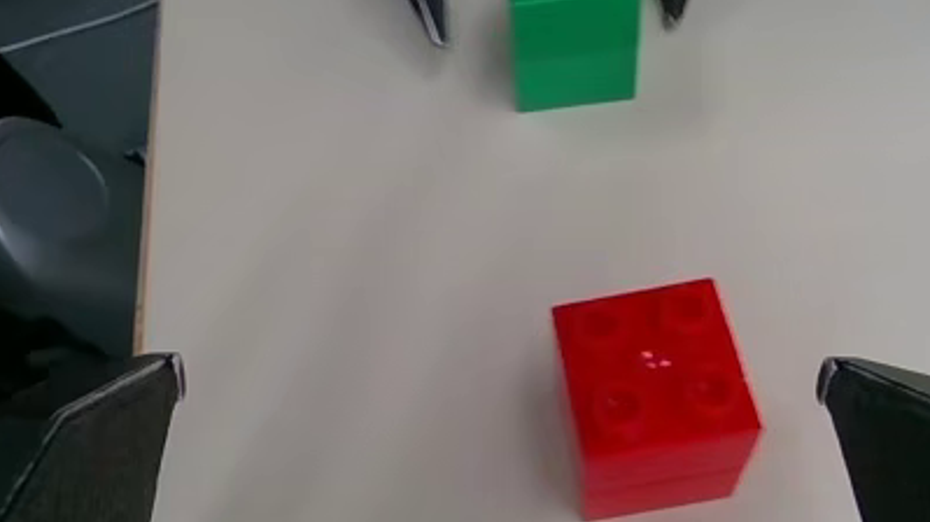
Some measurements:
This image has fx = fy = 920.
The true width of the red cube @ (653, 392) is 3.1 centimeters.
